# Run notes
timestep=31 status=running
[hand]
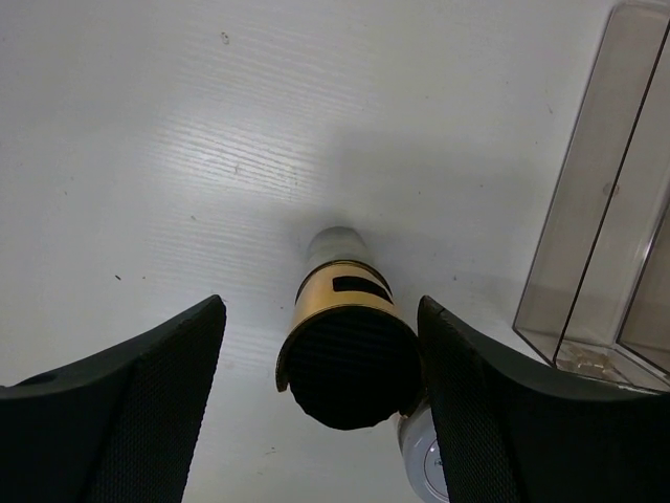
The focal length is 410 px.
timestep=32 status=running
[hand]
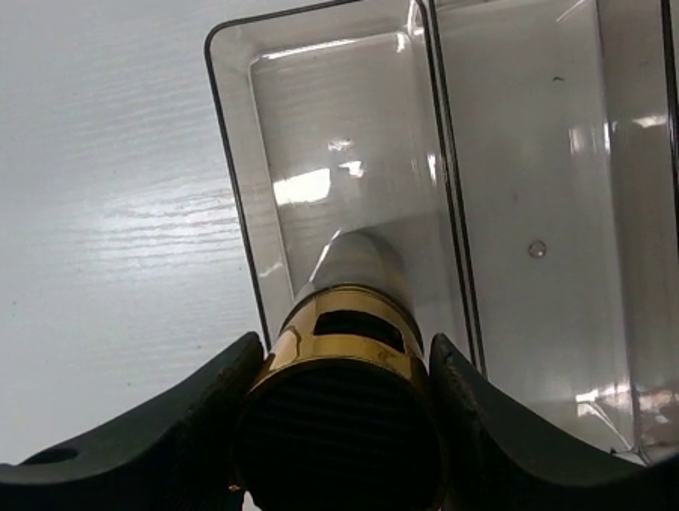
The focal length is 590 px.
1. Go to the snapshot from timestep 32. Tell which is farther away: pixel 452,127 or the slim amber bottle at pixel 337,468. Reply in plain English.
The farther one is pixel 452,127.
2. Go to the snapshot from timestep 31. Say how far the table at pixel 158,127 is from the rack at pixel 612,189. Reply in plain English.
approx 12.0 inches
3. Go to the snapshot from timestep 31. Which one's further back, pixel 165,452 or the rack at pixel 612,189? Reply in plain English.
The more distant is the rack at pixel 612,189.
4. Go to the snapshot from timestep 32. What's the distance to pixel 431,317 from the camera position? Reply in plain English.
About 11.1 inches from the camera.
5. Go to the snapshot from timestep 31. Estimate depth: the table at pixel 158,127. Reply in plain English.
10.5 inches.
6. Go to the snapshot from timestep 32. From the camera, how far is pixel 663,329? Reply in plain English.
Close to 10.8 inches.
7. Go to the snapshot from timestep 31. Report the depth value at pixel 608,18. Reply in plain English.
That's 10.1 inches.
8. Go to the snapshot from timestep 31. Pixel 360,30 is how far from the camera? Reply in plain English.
10.1 inches.
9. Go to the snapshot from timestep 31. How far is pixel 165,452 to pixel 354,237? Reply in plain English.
Best guess: 7.0 inches.
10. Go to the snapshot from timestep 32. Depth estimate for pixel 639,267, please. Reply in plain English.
The camera is 10.6 inches from pixel 639,267.
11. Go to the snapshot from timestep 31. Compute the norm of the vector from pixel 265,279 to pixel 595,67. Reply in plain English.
Around 10.1 inches.
